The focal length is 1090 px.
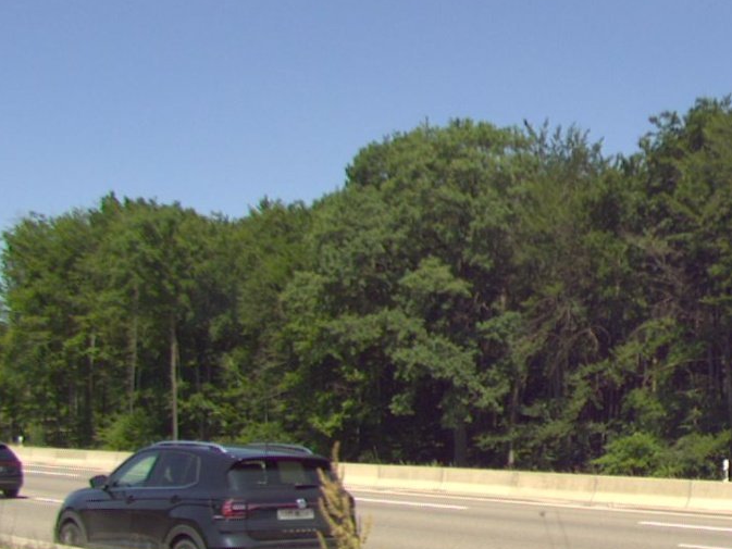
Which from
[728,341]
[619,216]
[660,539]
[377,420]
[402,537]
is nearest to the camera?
[402,537]

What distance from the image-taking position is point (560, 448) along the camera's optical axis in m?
61.7

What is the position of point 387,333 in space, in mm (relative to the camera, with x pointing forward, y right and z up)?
(70042, 1457, -3567)

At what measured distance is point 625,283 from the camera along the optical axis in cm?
6166

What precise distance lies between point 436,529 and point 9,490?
65.2 feet

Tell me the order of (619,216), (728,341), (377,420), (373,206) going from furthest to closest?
(377,420) > (373,206) > (619,216) > (728,341)

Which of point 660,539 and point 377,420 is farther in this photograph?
point 377,420

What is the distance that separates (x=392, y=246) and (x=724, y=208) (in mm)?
20290

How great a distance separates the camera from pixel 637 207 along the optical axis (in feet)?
200

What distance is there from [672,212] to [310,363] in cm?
2859

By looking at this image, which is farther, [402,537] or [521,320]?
[521,320]

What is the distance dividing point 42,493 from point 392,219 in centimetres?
4115

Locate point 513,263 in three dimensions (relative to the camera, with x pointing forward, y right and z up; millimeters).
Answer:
(62818, 8549, 685)

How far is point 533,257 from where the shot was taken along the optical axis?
61.7 meters

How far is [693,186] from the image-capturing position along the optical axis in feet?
186

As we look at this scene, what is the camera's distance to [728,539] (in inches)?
781

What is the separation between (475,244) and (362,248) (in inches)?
262

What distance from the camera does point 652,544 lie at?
18.5 m

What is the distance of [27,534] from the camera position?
1977 cm

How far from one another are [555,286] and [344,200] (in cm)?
2427

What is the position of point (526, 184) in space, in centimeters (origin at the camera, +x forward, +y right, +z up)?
(7474, 1102, 605)

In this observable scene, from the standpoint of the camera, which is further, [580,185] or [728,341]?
[580,185]

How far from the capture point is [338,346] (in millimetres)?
67377
